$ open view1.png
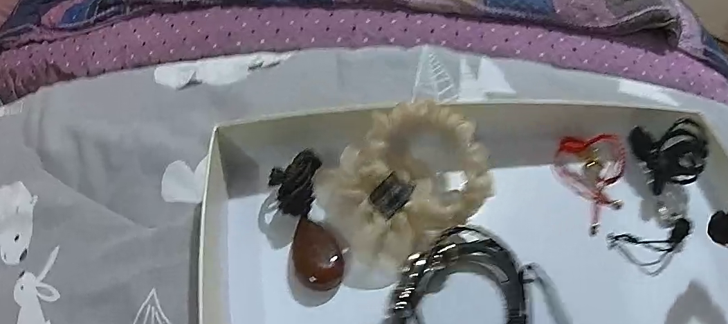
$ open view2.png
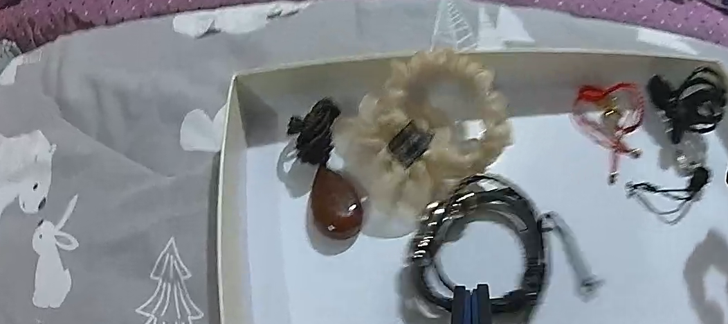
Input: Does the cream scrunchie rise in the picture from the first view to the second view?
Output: Yes
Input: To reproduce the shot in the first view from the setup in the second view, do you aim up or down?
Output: Up
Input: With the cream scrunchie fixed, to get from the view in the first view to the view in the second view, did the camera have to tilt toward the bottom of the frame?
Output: Yes
